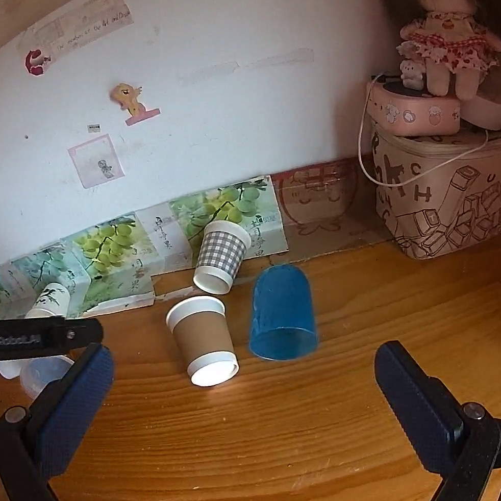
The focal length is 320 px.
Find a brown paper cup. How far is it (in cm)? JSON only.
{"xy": [196, 320], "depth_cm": 33.0}
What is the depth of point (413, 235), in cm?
36.9
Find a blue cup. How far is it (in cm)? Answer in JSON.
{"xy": [279, 341], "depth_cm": 34.9}
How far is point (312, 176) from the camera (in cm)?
45.4
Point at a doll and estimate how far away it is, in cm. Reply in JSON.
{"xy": [451, 19], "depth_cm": 22.3}
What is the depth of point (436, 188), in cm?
31.0
